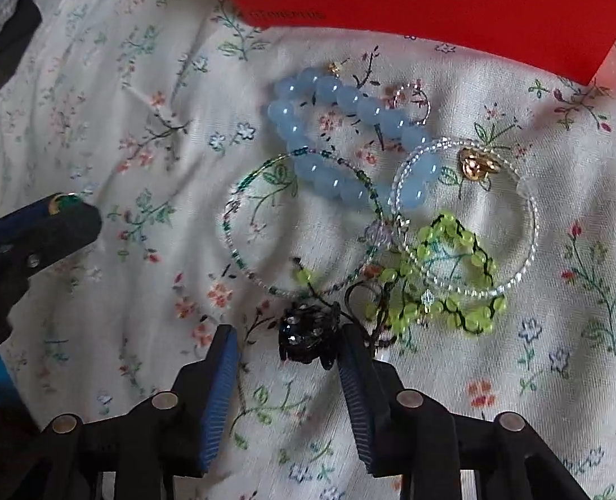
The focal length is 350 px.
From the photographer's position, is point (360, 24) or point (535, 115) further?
point (360, 24)

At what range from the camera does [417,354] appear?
0.385 ft

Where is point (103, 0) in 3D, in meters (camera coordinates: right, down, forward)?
(-0.189, -0.236, 0.219)

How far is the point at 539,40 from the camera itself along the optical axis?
100 millimetres

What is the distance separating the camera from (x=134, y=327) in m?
0.150

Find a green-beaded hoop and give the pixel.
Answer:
(300, 225)

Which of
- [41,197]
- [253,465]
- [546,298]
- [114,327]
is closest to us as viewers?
[546,298]

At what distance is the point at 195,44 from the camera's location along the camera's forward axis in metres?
0.162

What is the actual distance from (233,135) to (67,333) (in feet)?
0.490

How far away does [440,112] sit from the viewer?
12.4 centimetres

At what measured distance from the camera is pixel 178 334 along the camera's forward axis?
144 millimetres

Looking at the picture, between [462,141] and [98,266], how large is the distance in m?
0.184

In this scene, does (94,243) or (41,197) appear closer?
(94,243)

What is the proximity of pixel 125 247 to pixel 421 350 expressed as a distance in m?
0.144

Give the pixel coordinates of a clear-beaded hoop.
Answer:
(469,215)

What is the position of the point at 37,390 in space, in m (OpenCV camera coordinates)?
(-0.190, 0.100, 0.174)

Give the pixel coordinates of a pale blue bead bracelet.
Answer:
[344,130]

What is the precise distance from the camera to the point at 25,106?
25.4 centimetres

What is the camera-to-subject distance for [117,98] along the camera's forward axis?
0.177 metres

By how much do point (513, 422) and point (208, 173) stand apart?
149 mm

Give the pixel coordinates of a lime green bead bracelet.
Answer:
(446, 278)
